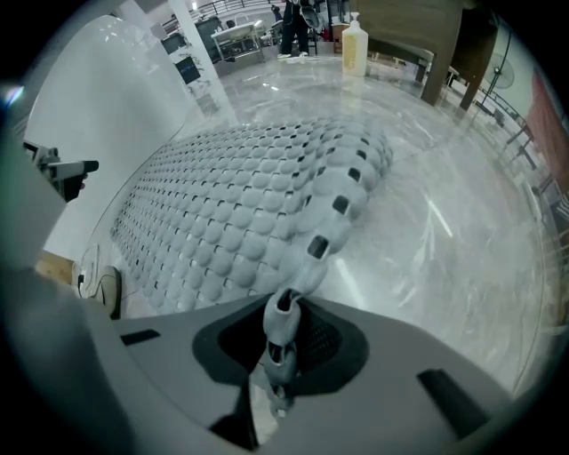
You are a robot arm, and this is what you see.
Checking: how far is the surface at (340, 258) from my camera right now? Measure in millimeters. approximately 112 mm
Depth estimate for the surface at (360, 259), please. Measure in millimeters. approximately 109 mm
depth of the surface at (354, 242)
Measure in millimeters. approximately 115 mm
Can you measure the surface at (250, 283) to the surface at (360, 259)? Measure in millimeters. approximately 103 mm
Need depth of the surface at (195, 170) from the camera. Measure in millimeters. approximately 206 mm
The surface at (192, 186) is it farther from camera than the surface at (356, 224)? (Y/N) Y
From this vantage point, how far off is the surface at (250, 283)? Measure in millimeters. approximately 118 mm
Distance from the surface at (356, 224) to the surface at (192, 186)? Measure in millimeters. approximately 244 mm
